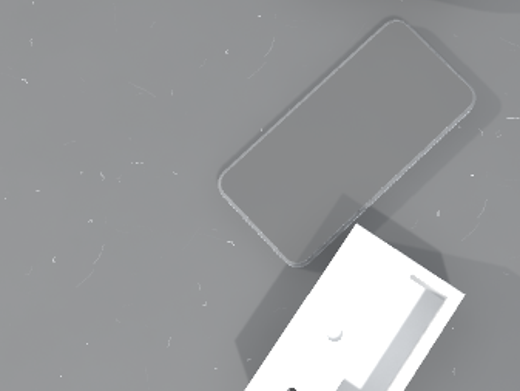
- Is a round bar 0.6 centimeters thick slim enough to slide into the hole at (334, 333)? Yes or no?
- yes
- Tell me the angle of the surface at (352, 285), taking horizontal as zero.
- 0°
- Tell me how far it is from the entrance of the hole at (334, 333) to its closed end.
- 0.4 centimeters
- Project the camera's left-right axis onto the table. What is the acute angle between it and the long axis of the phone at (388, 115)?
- 43°
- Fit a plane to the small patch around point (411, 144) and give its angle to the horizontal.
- 0°
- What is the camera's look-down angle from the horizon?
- 78°
